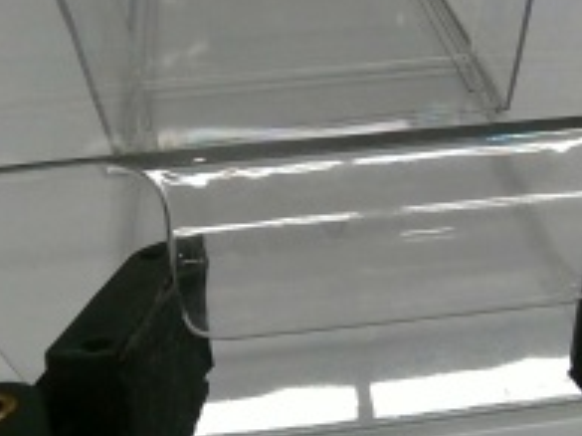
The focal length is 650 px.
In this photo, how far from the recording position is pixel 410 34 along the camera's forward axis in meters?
0.296

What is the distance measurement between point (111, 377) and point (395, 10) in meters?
0.276

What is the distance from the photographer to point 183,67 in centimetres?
29.0

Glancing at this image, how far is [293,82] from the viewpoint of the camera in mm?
277

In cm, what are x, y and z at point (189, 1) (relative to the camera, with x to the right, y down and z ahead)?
(-5.0, -10.7, 32.9)

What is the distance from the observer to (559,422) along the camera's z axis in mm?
168

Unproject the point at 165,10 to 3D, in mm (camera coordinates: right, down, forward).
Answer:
(-60, -100, 323)

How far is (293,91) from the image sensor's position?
0.273m

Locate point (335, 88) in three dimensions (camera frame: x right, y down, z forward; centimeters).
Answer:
(1.9, -5.4, 27.3)

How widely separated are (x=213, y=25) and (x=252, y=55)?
0.033m

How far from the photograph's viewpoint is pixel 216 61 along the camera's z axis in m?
0.292

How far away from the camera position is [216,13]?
320 millimetres

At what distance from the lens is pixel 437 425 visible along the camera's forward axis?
0.171 m

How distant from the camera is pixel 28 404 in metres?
0.067
